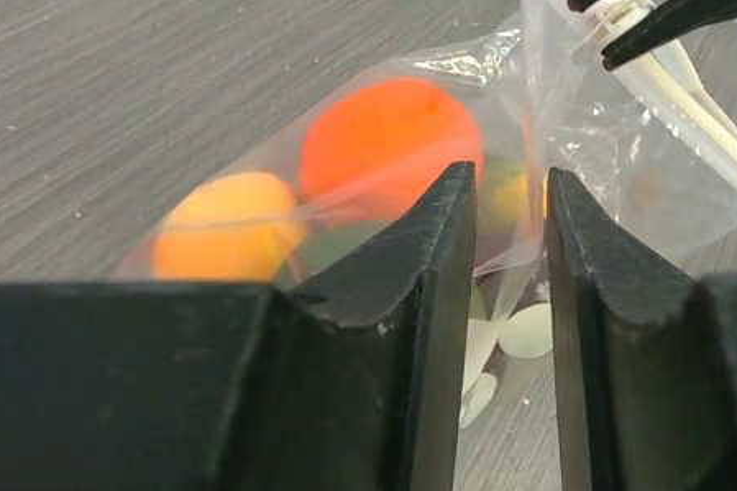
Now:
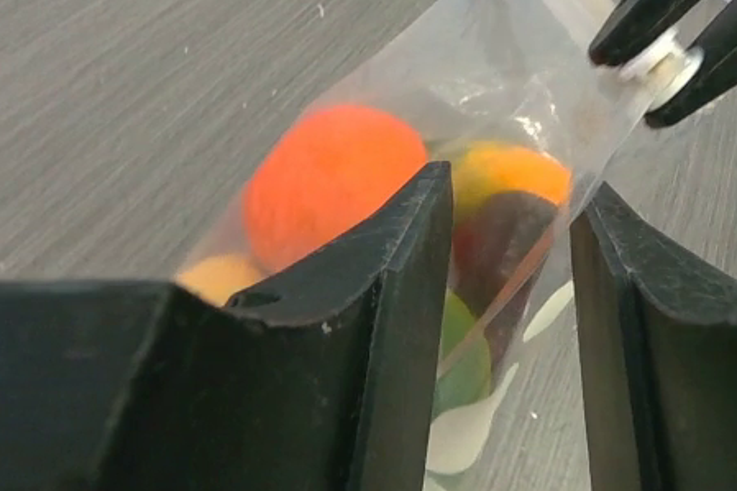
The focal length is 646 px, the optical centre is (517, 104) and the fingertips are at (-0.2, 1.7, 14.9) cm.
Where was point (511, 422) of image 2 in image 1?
[503, 405]
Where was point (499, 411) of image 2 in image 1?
[497, 394]
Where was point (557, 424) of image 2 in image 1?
[547, 414]
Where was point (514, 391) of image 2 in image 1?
[513, 378]
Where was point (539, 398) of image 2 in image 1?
[532, 387]
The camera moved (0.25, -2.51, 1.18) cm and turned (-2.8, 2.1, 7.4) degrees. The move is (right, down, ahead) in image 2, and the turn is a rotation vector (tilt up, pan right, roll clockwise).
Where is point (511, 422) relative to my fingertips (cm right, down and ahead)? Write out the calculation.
Same point in image 1: (503, 405)
Lens distortion: small
Without the rotation = (503, 405) rotated by (2.8, -2.1, -7.4) degrees = (516, 368)
Shift in y = 368 − 422 = -54 px
Pixels from centre = 368 − 104 = 264 px
Depth = (focal length × move down − pixels from centre × move ahead) / shift = (646 × (-2.51) − 264 × 1.18) / (-54) = (-1621.46 − 311.52) / (-54) = -1932.98 / (-54) = 35.8 cm
Right of the camera = (x − centre x) × depth / focal length = (511 − 517) × 35.8 / 646 = -0.3 cm
Down from the camera = (y − centre y) × depth / focal length = (422 − 104) × 35.8 / 646 = 17.6 cm
From the fingertips = (right, down, depth) − fingertips = (-0.3, 17.6, 35.8) − (-0.2, 1.7, 14.9) = (-0.1, 15.9, 20.9) cm
Between the fingers? no
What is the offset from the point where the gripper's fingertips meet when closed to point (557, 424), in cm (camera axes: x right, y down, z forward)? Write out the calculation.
Same point in image 1: (547, 414)
Lens distortion: small
Without the rotation = (547, 414) rotated by (2.8, -2.1, -7.4) degrees = (560, 371)
Shift in y = 371 − 424 = -53 px
Pixels from centre = 371 − 104 = 267 px
Depth = (focal length × move down − pixels from centre × move ahead) / shift = (646 × (-2.51) − 267 × 1.18) / (-53) = (-1621.46 − 315.06) / (-53) = -1936.52 / (-53) = 36.5 cm
Right of the camera ≈ 2.3 cm
Down from the camera ≈ 18.2 cm
From the fingertips = (right, down, depth) − fingertips = (2.3, 18.2, 36.5) − (-0.2, 1.7, 14.9) = (2.5, 16.5, 21.6) cm
Between the fingers? no
